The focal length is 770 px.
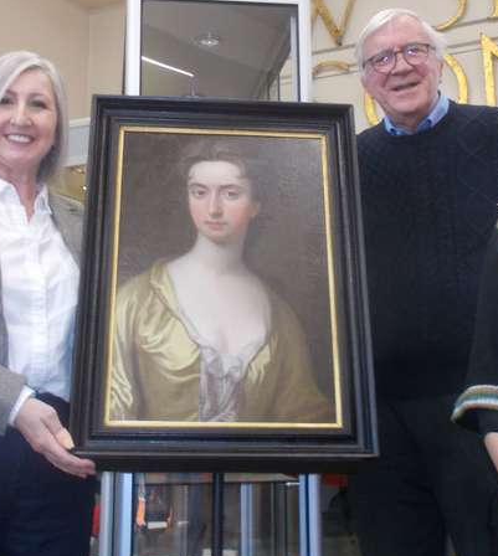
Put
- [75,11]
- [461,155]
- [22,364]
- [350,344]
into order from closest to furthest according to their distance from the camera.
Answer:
[350,344] < [22,364] < [461,155] < [75,11]

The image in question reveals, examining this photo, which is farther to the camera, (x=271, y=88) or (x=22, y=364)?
(x=271, y=88)

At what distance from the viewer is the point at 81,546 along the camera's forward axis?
4.43ft

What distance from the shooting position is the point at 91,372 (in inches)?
39.2

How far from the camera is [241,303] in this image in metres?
1.07

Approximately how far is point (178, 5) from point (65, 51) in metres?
3.38

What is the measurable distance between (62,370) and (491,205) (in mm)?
857

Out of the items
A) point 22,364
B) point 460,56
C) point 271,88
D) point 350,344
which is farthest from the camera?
point 460,56

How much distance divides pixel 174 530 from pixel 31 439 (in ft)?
1.94

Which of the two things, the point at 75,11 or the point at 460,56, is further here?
the point at 75,11

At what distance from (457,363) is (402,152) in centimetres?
45

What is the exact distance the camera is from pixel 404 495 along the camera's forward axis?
1.47 meters

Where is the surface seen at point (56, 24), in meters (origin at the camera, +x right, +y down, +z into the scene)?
(-1.19, -1.57, 4.93)

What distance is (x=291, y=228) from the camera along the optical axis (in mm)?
1114

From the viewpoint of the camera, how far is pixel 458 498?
138 cm

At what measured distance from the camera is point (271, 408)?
1004mm

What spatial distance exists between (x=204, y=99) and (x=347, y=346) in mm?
433

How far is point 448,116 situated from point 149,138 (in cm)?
72

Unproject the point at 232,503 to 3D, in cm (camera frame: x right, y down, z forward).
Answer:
(-4, 52, 175)

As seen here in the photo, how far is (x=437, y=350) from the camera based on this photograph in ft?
4.68

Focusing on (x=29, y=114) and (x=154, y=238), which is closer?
(x=154, y=238)

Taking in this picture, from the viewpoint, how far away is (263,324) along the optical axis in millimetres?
1053

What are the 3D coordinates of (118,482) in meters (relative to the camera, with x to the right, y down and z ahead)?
(-0.27, 0.42, 1.58)
